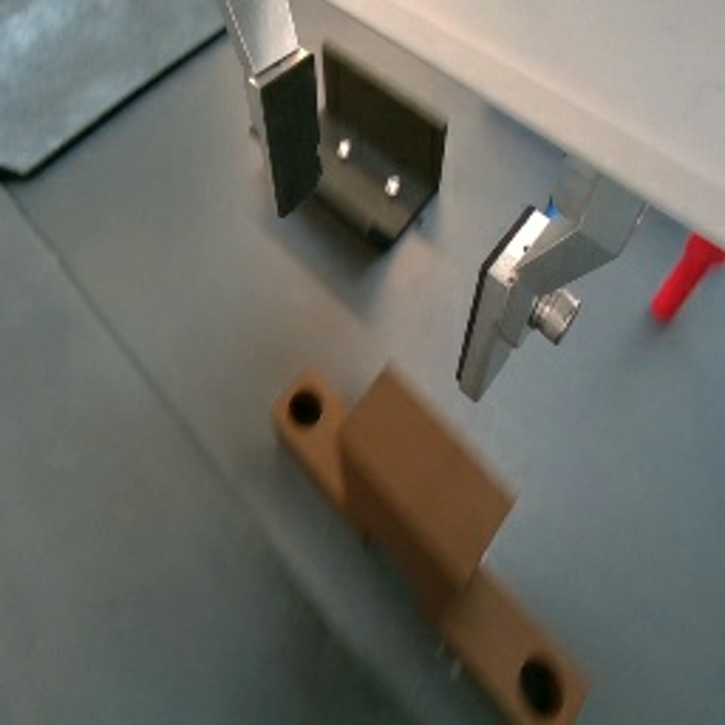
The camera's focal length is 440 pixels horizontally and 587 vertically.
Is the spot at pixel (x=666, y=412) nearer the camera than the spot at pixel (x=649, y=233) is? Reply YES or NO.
YES

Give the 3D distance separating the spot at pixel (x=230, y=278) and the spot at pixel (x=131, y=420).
about 107 millimetres

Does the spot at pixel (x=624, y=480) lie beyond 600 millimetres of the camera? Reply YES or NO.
NO

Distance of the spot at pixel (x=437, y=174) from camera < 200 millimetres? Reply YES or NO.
NO

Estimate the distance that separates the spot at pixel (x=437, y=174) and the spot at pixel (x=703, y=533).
about 238 millimetres

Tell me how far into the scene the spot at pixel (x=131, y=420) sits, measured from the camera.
about 248 millimetres

